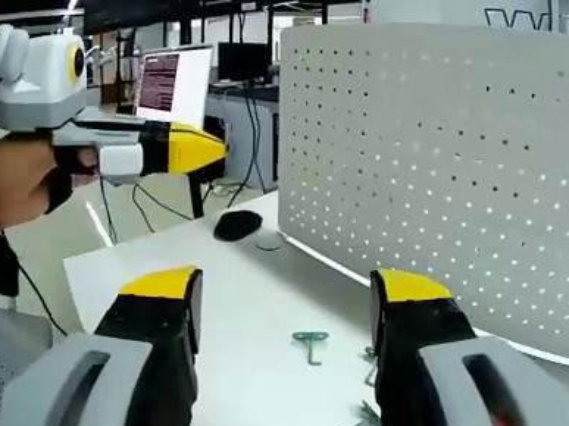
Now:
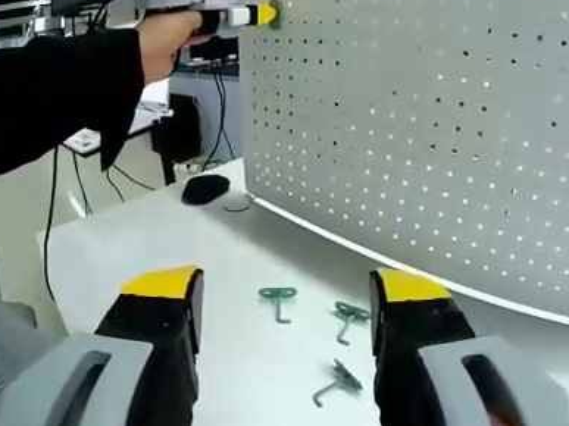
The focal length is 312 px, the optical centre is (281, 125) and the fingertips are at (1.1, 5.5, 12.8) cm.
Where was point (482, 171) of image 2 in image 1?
[500, 202]
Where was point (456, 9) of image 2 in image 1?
[481, 48]
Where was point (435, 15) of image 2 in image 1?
[461, 53]
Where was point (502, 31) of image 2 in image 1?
[524, 68]
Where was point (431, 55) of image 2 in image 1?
[455, 89]
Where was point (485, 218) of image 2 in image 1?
[500, 247]
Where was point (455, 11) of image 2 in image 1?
[480, 49]
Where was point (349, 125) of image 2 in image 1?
[374, 154]
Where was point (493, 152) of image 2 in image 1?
[511, 184]
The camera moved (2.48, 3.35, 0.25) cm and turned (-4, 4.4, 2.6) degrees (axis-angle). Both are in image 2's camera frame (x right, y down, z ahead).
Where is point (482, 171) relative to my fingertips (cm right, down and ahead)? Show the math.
Match in image 1: (500, 202)
Lens distortion: too large to triangulate
Estimated depth ~ 27.2 cm
Right of the camera ~ 20.8 cm
Down from the camera ~ 4.8 cm
From the fingertips = (right, down, depth) - fingertips = (20.8, 4.8, 27.2) - (1.1, 5.5, 12.8) = (19.7, -0.7, 14.4) cm
If I closed now, would that point be between the fingertips? no
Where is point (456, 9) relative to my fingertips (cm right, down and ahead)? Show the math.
Match in image 1: (481, 48)
Lens distortion: too large to triangulate
Estimated depth ~ 25.6 cm
Right of the camera ~ 17.1 cm
Down from the camera ~ -11.4 cm
From the fingertips = (right, down, depth) - fingertips = (17.1, -11.4, 25.6) - (1.1, 5.5, 12.8) = (16.0, -16.9, 12.8) cm
If I closed now, would that point be between the fingertips? no
